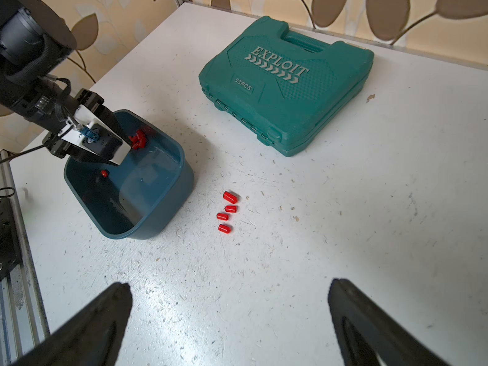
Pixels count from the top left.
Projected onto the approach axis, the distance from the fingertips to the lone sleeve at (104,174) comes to 319 mm.
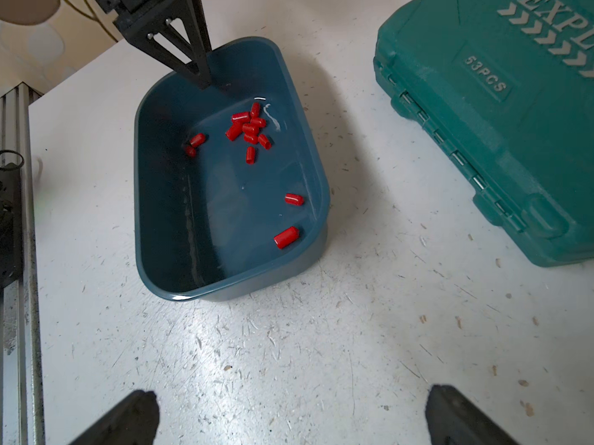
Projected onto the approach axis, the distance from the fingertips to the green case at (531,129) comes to 141 mm.
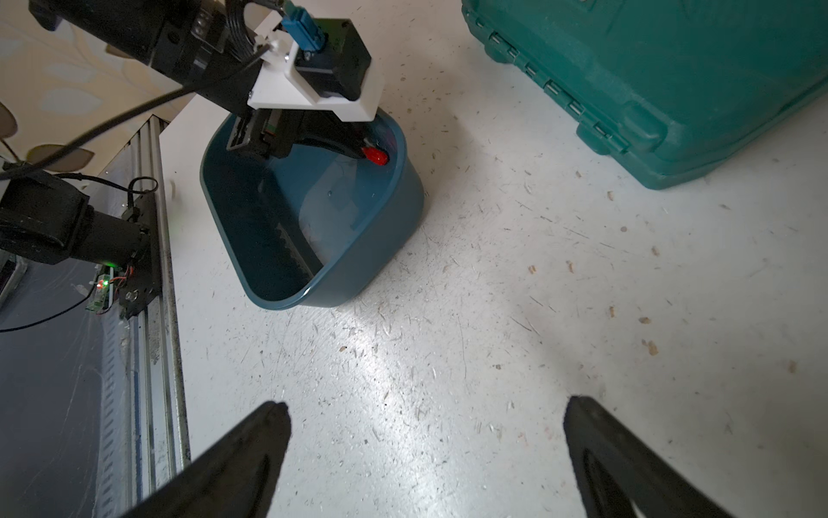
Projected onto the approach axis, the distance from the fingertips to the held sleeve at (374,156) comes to 207 mm.
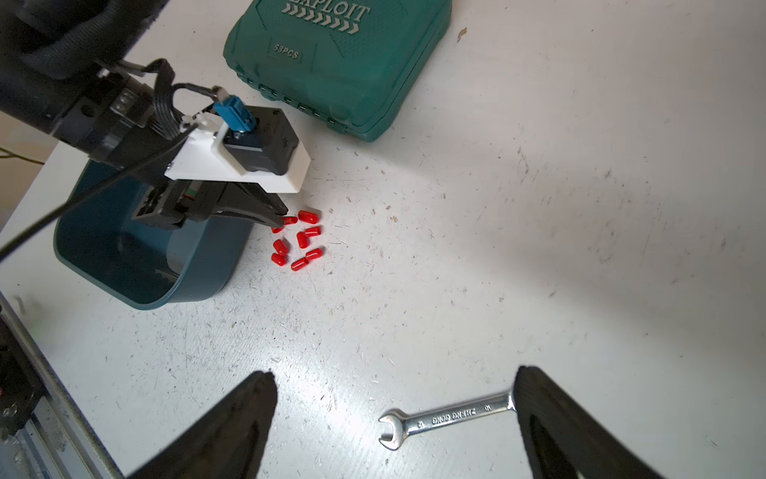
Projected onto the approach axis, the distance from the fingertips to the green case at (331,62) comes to 271 mm.
